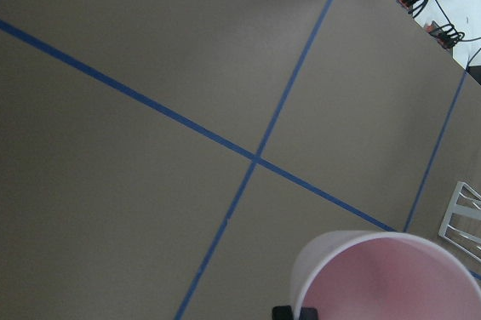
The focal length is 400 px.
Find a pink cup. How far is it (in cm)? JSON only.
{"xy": [405, 283], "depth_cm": 24.5}
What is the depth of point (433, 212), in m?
0.854
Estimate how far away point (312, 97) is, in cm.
67.2
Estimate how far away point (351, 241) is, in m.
0.224
